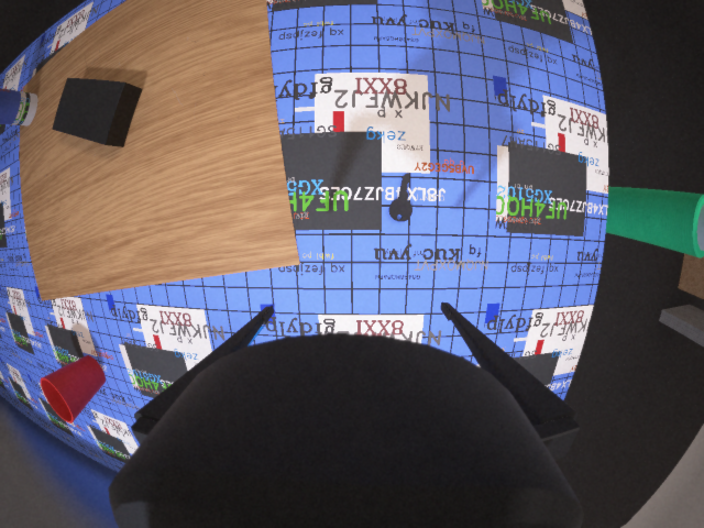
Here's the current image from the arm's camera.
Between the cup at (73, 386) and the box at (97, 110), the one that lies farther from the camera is the cup.
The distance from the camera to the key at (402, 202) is 22.3cm.
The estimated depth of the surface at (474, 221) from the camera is 22.7cm.
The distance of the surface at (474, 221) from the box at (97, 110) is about 36.5cm.
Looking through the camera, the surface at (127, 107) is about 19.4cm away.
